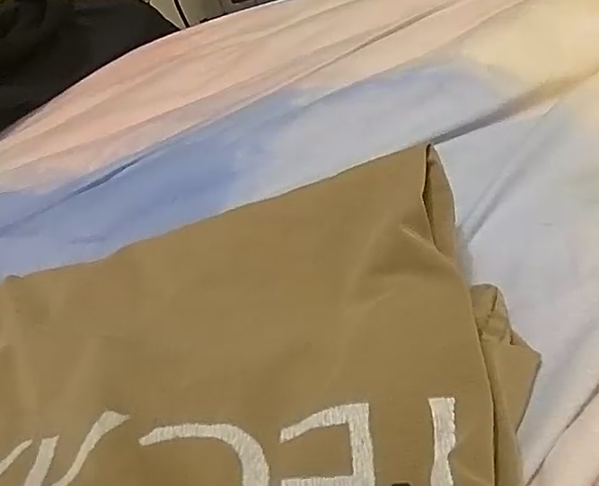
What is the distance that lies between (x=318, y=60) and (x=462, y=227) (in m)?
0.231

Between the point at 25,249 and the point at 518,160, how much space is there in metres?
0.273

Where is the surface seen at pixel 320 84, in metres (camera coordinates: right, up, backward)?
(0.012, 0.102, -0.419)

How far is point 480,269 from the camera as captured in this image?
252mm

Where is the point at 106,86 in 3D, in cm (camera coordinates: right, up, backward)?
(-16.9, 14.1, -56.2)

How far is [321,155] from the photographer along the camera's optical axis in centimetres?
33.9

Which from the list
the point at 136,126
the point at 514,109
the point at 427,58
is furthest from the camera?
the point at 136,126

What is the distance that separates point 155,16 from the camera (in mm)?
660

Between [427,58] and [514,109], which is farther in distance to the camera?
[427,58]

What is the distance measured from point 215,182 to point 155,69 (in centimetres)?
25.0

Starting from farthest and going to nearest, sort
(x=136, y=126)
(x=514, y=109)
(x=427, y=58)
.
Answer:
(x=136, y=126) → (x=427, y=58) → (x=514, y=109)

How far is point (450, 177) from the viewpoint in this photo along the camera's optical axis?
1.004ft

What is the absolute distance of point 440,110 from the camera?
1.134ft

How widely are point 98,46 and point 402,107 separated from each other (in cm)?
37.4

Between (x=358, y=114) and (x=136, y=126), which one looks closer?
(x=358, y=114)

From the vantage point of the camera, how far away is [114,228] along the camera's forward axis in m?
0.350

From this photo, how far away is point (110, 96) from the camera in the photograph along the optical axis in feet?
1.764

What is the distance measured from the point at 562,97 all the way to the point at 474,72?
0.053 m

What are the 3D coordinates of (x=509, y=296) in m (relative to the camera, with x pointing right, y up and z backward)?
(0.076, -0.018, -0.235)

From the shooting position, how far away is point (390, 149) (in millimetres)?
329

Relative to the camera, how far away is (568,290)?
9.00 inches

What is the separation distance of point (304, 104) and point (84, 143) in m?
0.179
